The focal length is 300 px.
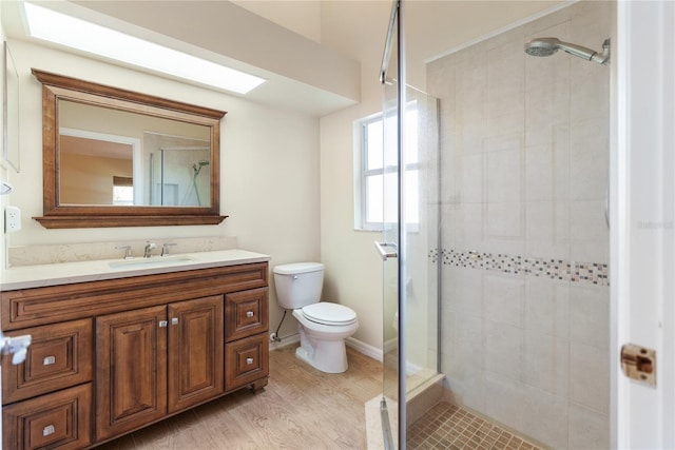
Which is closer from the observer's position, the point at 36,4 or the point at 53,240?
the point at 36,4

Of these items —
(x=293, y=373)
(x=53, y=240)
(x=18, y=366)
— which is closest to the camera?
(x=18, y=366)

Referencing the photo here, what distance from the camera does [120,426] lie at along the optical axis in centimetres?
142

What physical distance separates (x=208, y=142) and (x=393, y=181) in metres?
1.42

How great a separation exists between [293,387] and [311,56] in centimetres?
230

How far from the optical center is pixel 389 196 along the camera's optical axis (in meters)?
1.79

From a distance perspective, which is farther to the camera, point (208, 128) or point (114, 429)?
point (208, 128)

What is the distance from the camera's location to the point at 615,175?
0.47m

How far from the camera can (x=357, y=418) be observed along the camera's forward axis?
5.60 ft

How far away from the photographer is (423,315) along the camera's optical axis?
5.80 ft

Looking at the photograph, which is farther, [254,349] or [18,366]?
[254,349]

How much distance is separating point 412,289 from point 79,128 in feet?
7.00

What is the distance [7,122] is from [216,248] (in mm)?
1243

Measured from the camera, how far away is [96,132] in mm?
1828

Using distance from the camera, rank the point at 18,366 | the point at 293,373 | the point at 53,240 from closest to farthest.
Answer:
the point at 18,366
the point at 53,240
the point at 293,373

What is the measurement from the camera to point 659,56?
0.36 metres

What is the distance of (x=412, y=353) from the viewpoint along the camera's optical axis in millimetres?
1633

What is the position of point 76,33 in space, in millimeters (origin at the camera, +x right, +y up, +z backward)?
(-1373, 1010, -1590)

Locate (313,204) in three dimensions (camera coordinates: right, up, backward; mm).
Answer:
(-223, 189, -2846)

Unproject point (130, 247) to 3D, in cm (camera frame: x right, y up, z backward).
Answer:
(-131, -14, -191)

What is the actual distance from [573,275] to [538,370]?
50cm

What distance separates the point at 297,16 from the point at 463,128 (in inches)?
76.1

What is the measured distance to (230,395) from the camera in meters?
1.93
